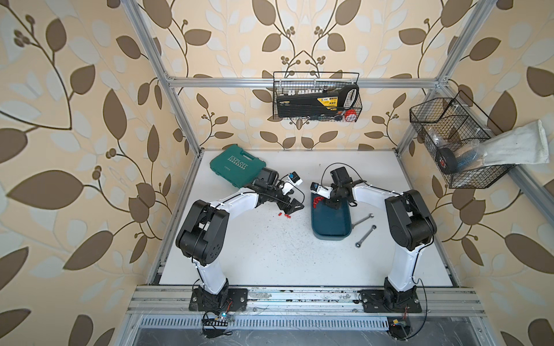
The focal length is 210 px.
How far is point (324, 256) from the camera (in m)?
0.857
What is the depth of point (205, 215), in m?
0.534
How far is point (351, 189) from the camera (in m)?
0.732
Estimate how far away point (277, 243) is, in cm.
89.4
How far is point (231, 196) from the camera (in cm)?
60.2
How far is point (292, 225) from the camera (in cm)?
94.4
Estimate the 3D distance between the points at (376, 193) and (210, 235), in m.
0.470
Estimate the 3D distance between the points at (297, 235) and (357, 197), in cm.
33.1
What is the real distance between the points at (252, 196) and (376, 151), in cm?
87.9
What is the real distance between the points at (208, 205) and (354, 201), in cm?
47.3
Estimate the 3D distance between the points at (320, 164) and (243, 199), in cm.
65.0
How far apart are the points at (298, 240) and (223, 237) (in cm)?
46.0
